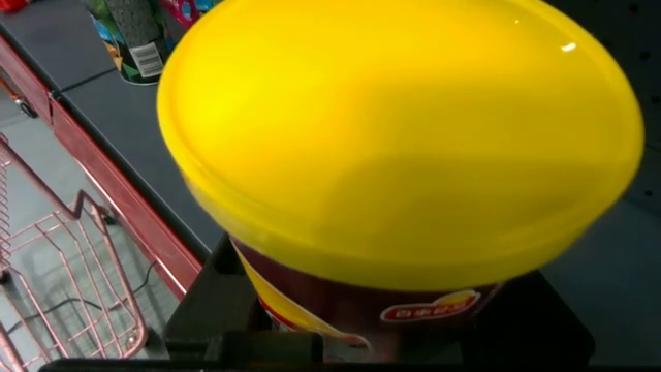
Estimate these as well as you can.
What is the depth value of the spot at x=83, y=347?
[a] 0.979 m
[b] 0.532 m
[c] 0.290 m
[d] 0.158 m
[a]
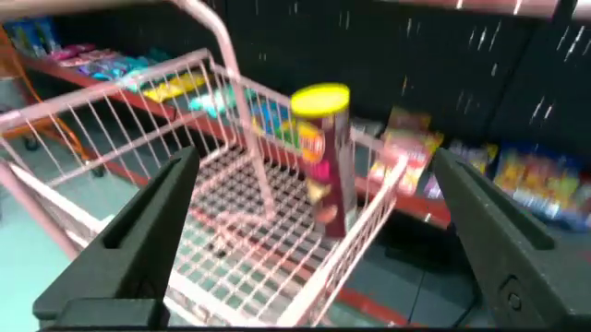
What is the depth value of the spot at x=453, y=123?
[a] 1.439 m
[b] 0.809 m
[b]
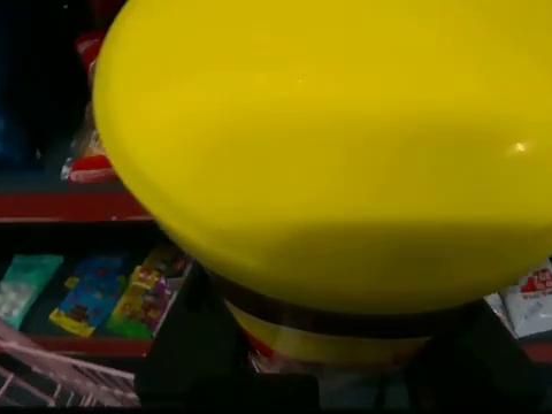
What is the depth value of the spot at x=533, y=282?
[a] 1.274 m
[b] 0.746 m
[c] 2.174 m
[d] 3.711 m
[b]
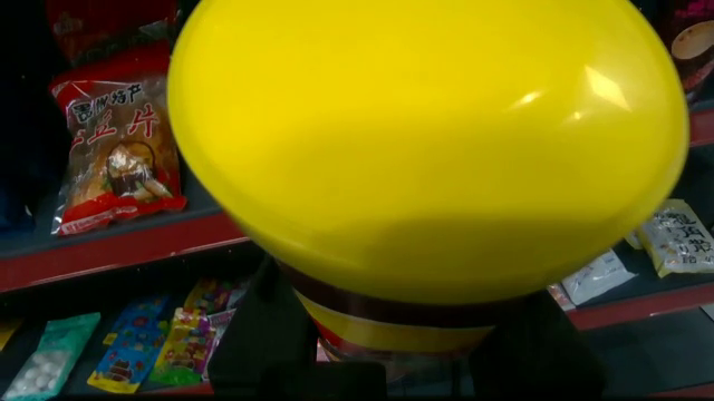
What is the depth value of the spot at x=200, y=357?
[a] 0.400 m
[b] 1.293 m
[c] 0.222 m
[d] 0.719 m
[d]
